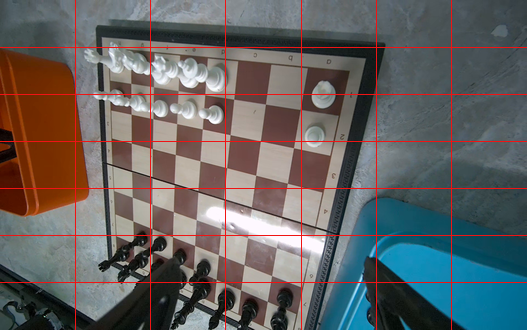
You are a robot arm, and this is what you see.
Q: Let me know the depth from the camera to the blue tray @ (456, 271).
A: 15.3 centimeters
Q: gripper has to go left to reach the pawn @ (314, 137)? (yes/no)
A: No
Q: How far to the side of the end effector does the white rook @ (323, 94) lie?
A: Right by 4.1 centimeters
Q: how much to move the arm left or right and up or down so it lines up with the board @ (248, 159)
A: Left by 1.9 centimeters, up by 1.0 centimeters
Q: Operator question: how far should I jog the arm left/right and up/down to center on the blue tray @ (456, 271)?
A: Right by 15.5 centimeters, down by 5.7 centimeters
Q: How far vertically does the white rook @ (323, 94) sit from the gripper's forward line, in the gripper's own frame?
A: Up by 6.7 centimeters
